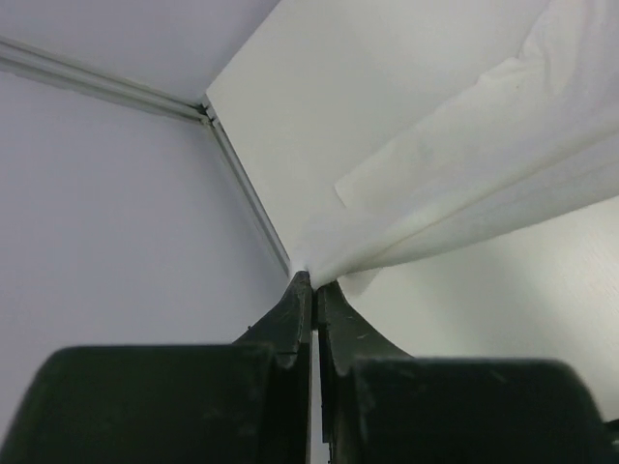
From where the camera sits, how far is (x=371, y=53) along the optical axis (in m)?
0.512

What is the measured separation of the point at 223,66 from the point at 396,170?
1.294 feet

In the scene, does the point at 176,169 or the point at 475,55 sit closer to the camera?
the point at 475,55

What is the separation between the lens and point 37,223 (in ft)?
1.321

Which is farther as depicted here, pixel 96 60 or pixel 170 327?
pixel 96 60

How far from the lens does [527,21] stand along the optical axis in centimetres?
41.1

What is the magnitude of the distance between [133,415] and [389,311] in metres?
0.496

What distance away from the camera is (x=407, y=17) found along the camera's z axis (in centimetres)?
48.4

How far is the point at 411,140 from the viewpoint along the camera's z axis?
18.61 inches

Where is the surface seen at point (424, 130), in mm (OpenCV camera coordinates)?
(135, -126, 463)

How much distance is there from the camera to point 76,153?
49.3 centimetres

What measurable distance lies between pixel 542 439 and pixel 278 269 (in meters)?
0.621

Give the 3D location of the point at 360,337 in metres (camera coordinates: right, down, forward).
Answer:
(0.010, 0.023, 0.083)

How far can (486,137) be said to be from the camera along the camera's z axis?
0.420 metres

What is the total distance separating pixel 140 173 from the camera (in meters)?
0.558

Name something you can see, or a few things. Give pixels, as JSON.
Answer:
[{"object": "cloth", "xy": [464, 164]}]

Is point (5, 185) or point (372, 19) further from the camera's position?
point (372, 19)

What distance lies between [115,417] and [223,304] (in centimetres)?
52.3
